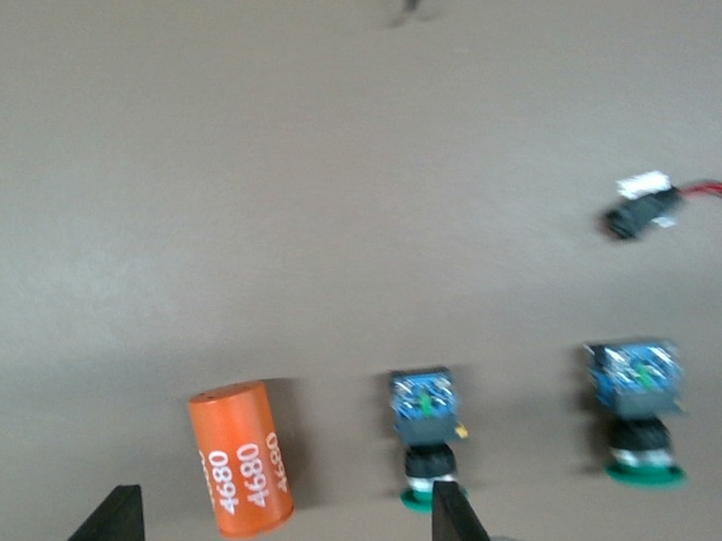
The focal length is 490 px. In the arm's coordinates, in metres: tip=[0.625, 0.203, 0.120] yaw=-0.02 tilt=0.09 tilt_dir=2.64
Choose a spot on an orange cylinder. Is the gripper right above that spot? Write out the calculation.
Orange cylinder: pixel (232, 417)
Spot straight below the gripper: (323, 399)
Error right in the picture ≈ -0.046 m
Error up in the picture ≈ 0.000 m
Picture right, in the arm's axes = (cos(yaw), sin(yaw)) = (cos(-0.02), sin(-0.02)) = (1.000, -0.020)
Picture up, in the arm's axes = (-sin(yaw), cos(yaw)) = (0.020, 1.000)
Move = error right × picture right + error up × picture up = -0.046 × (1.000, -0.020) + 0.000 × (0.020, 1.000) = (-0.046, 0.001) m
New position = tip + move = (0.625, 0.203) + (-0.046, 0.001) = (0.579, 0.204) m
Length of the move = √((-0.046)² + 0.001²) = 0.046 m
Lined up (within 0.02 m)? 0.046 ≥ 0.02, so no
